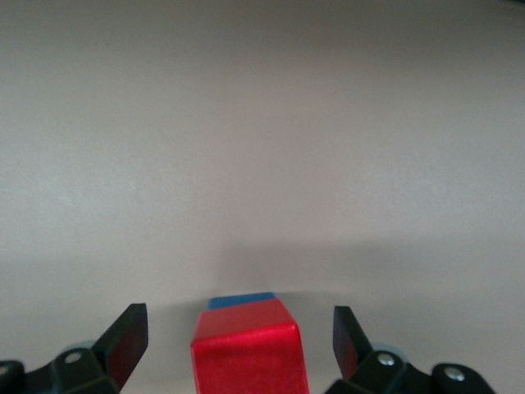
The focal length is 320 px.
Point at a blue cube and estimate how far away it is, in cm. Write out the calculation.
Location: (241, 300)
Endpoints: (208, 304), (273, 293)
Apparent size = √((273 - 208)² + (304 - 293)²) = 66 px
True size ≈ 4.9 cm
Depth = focal length · true size / apparent size = 320 · 4.9 / 66 = 23.8 cm
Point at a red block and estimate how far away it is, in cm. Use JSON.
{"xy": [248, 354], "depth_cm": 14.4}
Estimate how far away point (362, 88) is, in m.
0.259
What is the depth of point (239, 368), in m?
0.144
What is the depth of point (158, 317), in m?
0.230
